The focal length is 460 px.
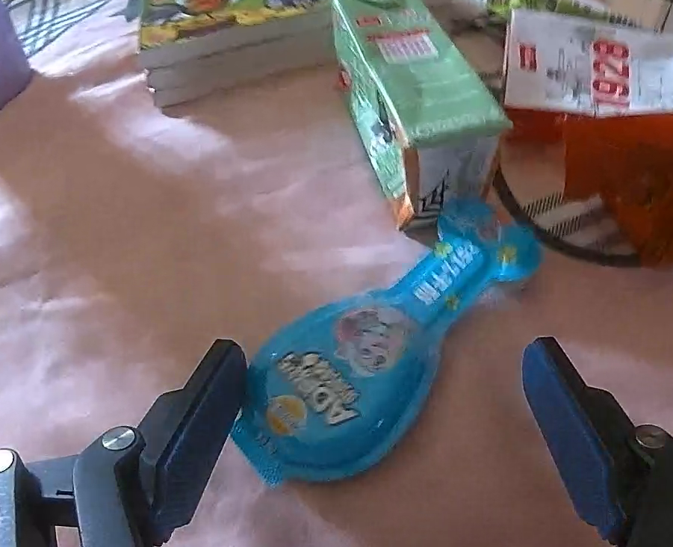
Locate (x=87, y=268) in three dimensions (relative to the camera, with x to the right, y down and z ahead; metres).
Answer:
(-0.093, 0.000, 0.155)

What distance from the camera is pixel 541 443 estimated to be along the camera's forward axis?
4.61 inches

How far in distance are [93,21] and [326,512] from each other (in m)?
0.313

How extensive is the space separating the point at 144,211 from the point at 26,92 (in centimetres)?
14.6

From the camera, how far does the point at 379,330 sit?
0.128m

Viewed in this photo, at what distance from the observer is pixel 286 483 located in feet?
0.388

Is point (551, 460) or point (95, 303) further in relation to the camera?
point (95, 303)

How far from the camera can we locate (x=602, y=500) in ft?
0.206

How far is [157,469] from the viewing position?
0.073m

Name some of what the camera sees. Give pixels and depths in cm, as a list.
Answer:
- blue fish-shaped packet (379, 360): 12.3 cm

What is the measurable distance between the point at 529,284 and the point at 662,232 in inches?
2.13

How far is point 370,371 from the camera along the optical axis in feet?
0.400

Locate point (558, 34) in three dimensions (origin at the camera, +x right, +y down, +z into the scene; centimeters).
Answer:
(8.6, -9.2, 14.8)

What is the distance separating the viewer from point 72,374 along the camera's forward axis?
5.34 inches

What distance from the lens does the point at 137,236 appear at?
16.0 cm

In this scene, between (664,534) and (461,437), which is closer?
(664,534)

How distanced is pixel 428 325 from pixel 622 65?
0.414 feet

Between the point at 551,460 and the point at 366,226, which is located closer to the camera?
the point at 551,460
